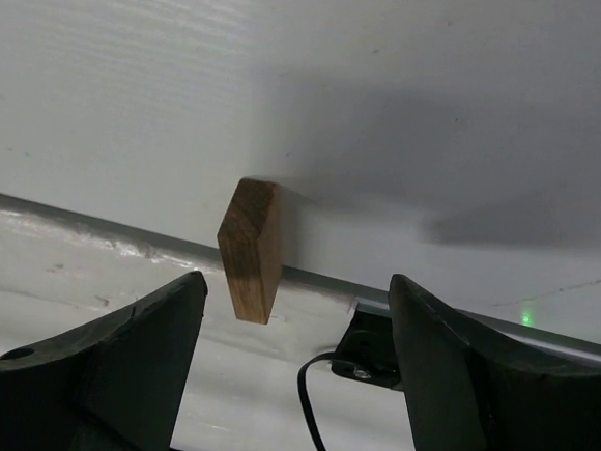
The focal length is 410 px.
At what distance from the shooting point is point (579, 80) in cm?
10.2

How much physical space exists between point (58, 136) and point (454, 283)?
0.173 meters

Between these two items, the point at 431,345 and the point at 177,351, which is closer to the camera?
the point at 431,345

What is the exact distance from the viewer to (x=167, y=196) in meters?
0.172

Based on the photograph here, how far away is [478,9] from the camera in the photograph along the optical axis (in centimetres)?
9.5

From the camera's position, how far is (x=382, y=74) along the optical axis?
112 millimetres

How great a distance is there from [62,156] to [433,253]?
156 millimetres

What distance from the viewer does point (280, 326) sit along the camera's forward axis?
233 mm

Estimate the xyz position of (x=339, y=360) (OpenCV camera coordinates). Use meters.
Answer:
(0.024, 0.082, 0.245)

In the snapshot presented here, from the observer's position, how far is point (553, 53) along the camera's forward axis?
99 mm

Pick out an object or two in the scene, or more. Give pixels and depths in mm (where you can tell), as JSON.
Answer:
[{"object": "single wood block", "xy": [252, 250], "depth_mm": 139}, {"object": "cable", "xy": [307, 403]}]

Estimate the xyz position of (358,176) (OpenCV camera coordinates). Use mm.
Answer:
(20, -17, 142)

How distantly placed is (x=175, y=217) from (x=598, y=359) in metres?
0.214

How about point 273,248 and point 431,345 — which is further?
point 273,248

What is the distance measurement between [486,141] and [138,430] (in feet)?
0.405

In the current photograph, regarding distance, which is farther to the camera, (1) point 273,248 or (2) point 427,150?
(1) point 273,248

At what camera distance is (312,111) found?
0.126 metres

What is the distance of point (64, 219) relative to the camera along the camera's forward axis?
202mm
